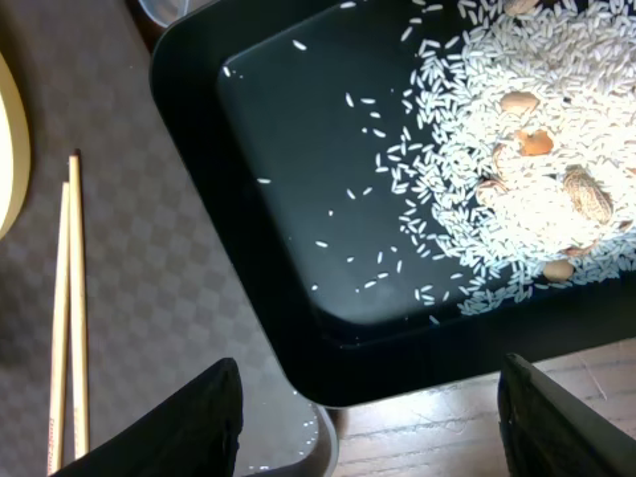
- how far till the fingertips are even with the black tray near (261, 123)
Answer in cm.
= 14.9
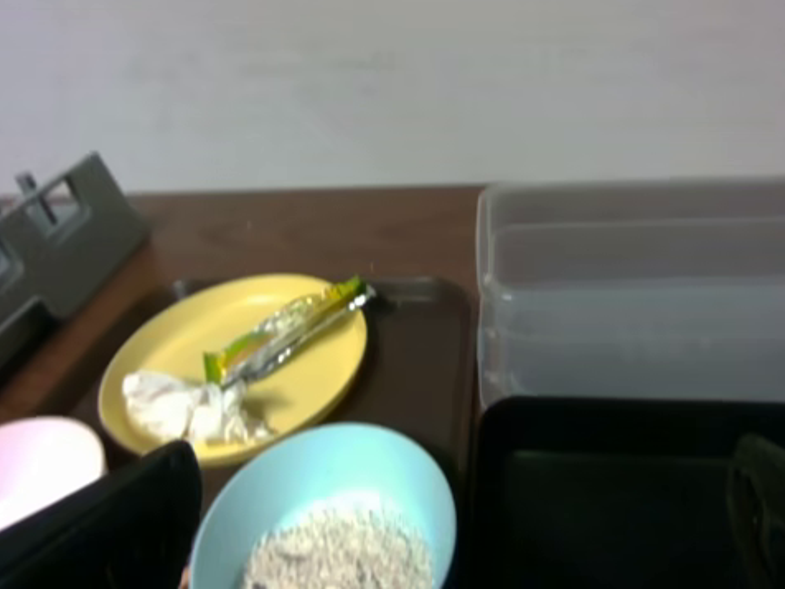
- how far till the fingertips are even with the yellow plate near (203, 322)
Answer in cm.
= 31.2
